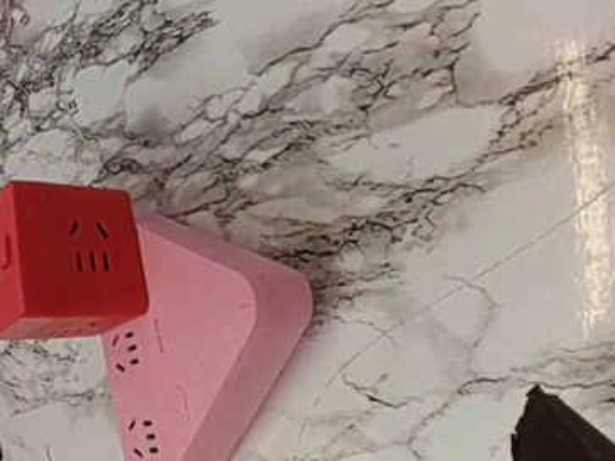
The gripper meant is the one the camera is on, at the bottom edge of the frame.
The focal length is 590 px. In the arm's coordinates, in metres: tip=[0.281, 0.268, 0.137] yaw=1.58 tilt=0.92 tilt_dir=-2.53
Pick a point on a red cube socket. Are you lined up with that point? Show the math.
Red cube socket: pixel (56, 246)
Going straight down, the gripper lands at: (465, 370)
Error right in the image ~ -0.139 m
Error up in the image ~ 0.051 m
Image right, in the arm's axes = (cos(yaw), sin(yaw)) = (cos(1.58), sin(1.58)) = (-0.009, 1.000)
Image up, in the arm's axes = (-sin(yaw), cos(yaw)) = (-1.000, -0.009)
Move = error right * image right + error up * image up = -0.139 * (-0.009, 1.000) + 0.051 * (-1.000, -0.009) = (-0.050, -0.139) m
Target = tip + move = (0.281, 0.268) + (-0.050, -0.139) = (0.231, 0.129) m
Distance to move = sqrt((-0.050)**2 + (-0.139)**2) = 0.148 m
Lined up (within 0.02 m)? 0.148 >= 0.02, so no
